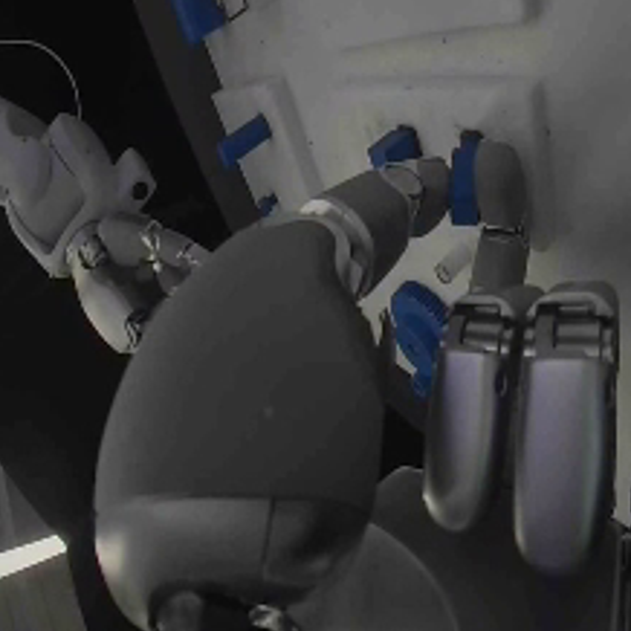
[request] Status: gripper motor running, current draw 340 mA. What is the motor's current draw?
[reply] The gripper motor is drawing 340 mA.
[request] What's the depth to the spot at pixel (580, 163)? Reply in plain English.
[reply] I'd say 100 millimetres.
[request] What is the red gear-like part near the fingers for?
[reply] It's blue, not red; its purpose isn't clear.
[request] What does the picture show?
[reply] A robot hand with dark, metallic fingers is pinching a blue piece above a pale surface holding other blue parts.
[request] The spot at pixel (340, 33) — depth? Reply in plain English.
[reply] It's roughly 157 millimetres from the lens.
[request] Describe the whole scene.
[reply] A large robotic hand fills the foreground, with a blue piece between its thumb and a finger. Beneath it is a pale work surface with raised panels, several blue parts, and a small whitish cylinder. Another light-coloured robot hand or arm is at the left against a dark background.
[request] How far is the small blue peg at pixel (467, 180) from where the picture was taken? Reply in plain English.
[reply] Its depth is about 118 millimetres.
